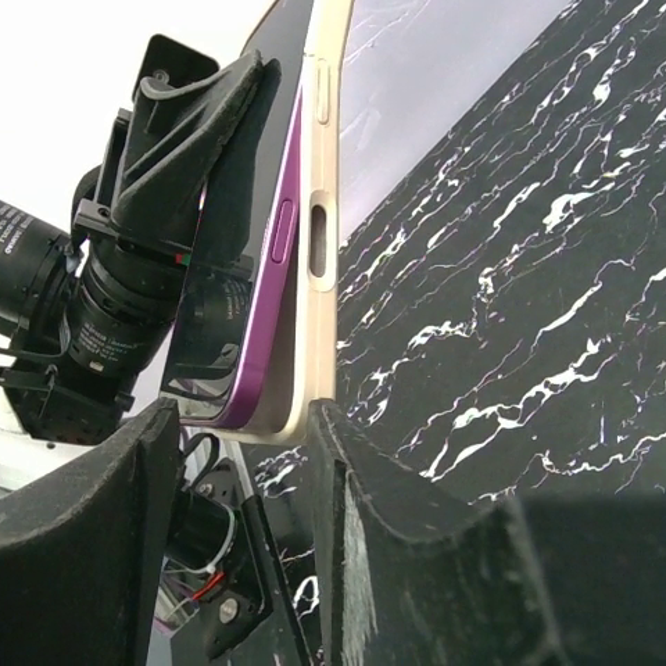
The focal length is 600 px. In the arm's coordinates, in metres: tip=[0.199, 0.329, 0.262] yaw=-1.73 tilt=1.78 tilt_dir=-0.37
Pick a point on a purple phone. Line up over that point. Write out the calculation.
Purple phone: at (243, 246)
Spot straight below the gripper: (239, 410)
Error right in the picture ≈ 0.017 m
Error up in the picture ≈ 0.043 m
Picture right, in the arm's axes = (cos(yaw), sin(yaw)) = (cos(-1.73), sin(-1.73)) = (-0.159, -0.987)
Picture up, in the arm's axes = (-sin(yaw), cos(yaw)) = (0.987, -0.159)
Move = error right * picture right + error up * picture up = 0.017 * (-0.159, -0.987) + 0.043 * (0.987, -0.159) = (0.040, -0.024) m
New position = tip + move = (0.199, 0.329) + (0.040, -0.024) = (0.239, 0.305) m
Length of the move = sqrt(0.040^2 + (-0.024)^2) = 0.047 m
Already lined up (within 0.02 m)? 0.047 >= 0.02, so no
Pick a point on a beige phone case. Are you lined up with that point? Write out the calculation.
Beige phone case: at (312, 271)
Spot straight below the gripper: (239, 410)
Error right in the picture ≈ 0.032 m
Error up in the picture ≈ 0.024 m
Picture right, in the arm's axes = (cos(yaw), sin(yaw)) = (cos(-1.73), sin(-1.73)) = (-0.159, -0.987)
Picture up, in the arm's axes = (-sin(yaw), cos(yaw)) = (0.987, -0.159)
Move = error right * picture right + error up * picture up = 0.032 * (-0.159, -0.987) + 0.024 * (0.987, -0.159) = (0.019, -0.035) m
New position = tip + move = (0.199, 0.329) + (0.019, -0.035) = (0.218, 0.294) m
Length of the move = sqrt(0.019^2 + (-0.035)^2) = 0.040 m
Lined up (within 0.02 m)? 0.040 >= 0.02, so no
